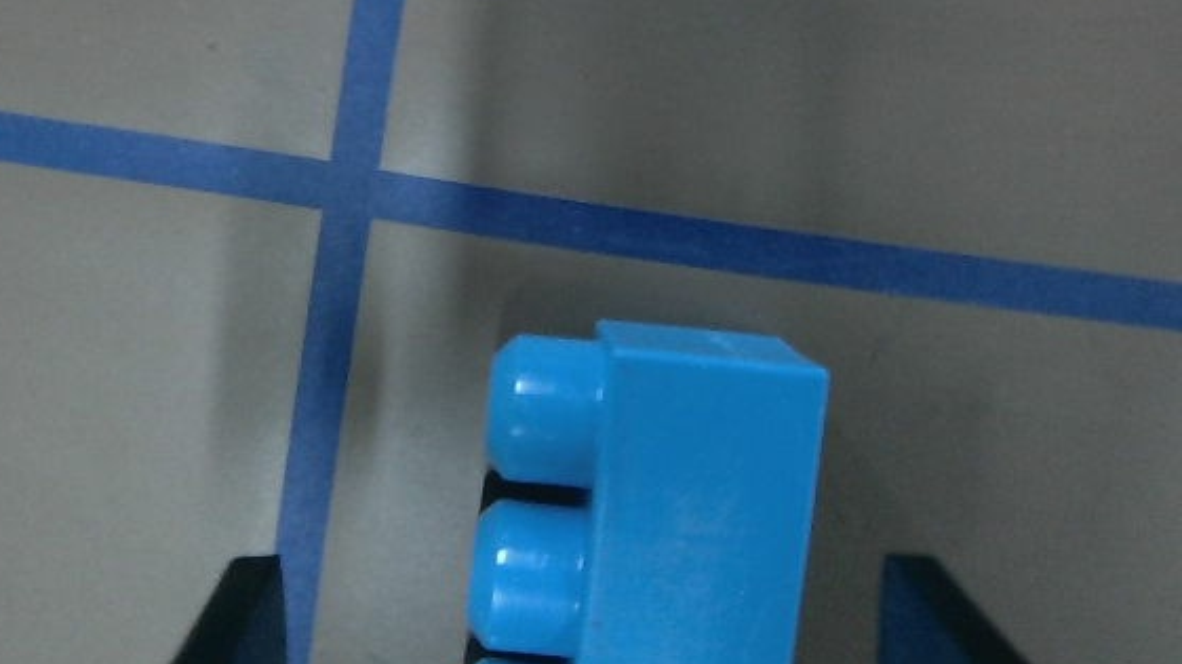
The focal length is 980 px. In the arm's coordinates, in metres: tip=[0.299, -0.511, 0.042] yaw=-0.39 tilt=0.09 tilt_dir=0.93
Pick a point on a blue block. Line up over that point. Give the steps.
Blue block: pixel (664, 587)
Going straight down, the gripper lands at: (583, 545)
Offset right in the picture ≈ 0.014 m
Offset up in the picture ≈ -0.007 m
Picture right, in the arm's axes = (cos(yaw), sin(yaw)) = (cos(-0.39), sin(-0.39)) = (0.925, -0.380)
Picture up, in the arm's axes = (-sin(yaw), cos(yaw)) = (0.380, 0.925)
Move = offset right · picture right + offset up · picture up = 0.014 · (0.925, -0.380) + (-0.007) · (0.380, 0.925) = (0.010, -0.012) m
New position = tip + move = (0.299, -0.511) + (0.010, -0.012) = (0.309, -0.523) m
Distance to move = √(0.010² + (-0.012)²) = 0.016 m
Lined up before moving (within 0.02 m)? 0.016 < 0.02, so yes
